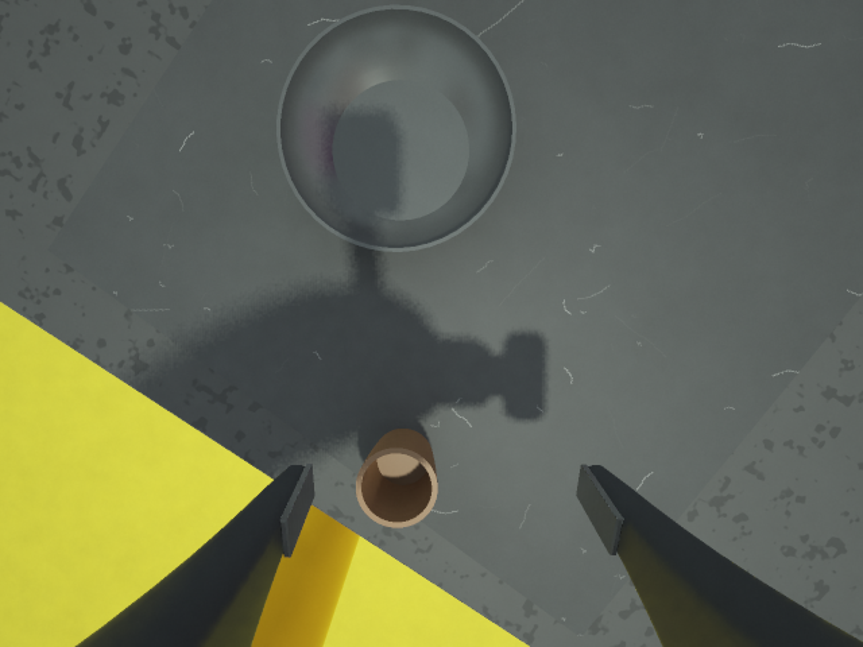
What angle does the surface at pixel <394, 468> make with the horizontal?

Approx. 0 deg.

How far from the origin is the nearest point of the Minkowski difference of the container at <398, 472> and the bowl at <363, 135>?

Approx. 8.9 cm.

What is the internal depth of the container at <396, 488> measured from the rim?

Approx. 3.0 cm.

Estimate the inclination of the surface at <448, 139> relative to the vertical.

Approx. 90 deg.

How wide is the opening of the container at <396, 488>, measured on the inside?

Approx. 3.2 cm.

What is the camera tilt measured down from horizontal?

Approx. 87 deg.

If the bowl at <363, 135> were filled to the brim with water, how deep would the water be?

Approx. 2.1 cm.

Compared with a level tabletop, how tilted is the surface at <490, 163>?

Approx. 46 deg.

